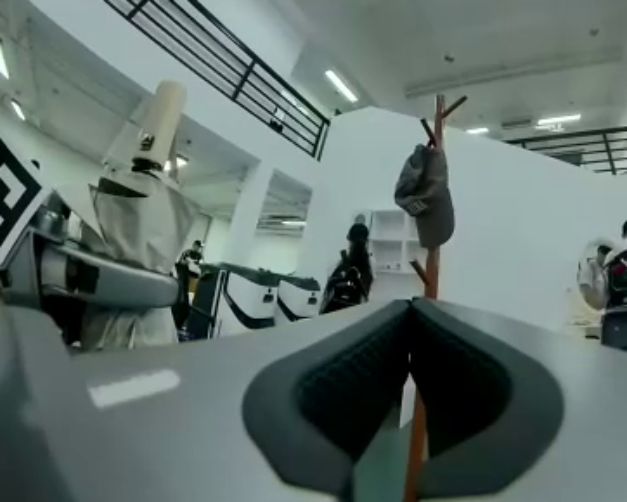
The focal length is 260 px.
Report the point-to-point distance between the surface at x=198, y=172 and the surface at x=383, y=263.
4.09 m

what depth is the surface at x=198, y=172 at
5.01 m

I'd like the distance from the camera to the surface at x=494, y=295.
1.94 m

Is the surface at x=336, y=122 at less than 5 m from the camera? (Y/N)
Y

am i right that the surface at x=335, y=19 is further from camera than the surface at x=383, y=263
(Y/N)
Y

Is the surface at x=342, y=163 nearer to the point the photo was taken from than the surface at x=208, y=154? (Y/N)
Y

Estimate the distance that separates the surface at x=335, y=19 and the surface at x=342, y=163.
2.87 m

